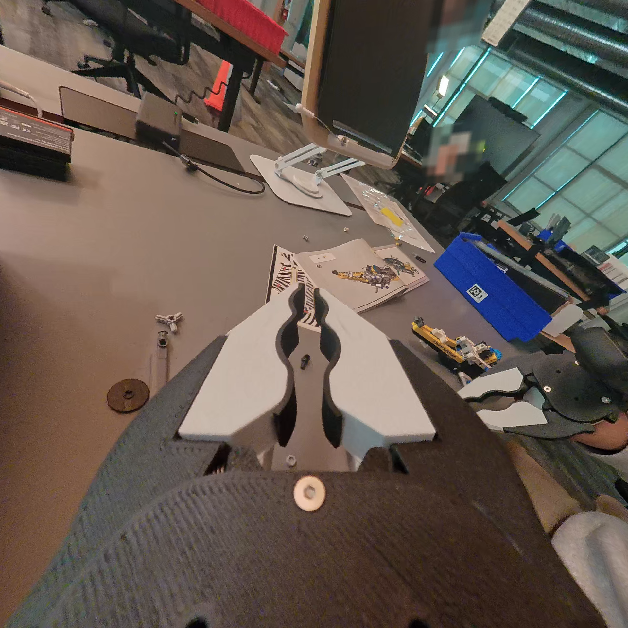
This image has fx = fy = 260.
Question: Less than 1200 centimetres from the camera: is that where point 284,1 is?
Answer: yes

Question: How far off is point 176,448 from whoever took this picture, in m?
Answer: 0.061 metres

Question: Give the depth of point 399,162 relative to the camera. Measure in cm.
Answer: 257.3 centimetres

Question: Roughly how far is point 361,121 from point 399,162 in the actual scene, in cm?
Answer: 253.9 centimetres

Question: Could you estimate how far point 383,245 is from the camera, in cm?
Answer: 61.9 centimetres

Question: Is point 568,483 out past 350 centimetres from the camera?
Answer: no

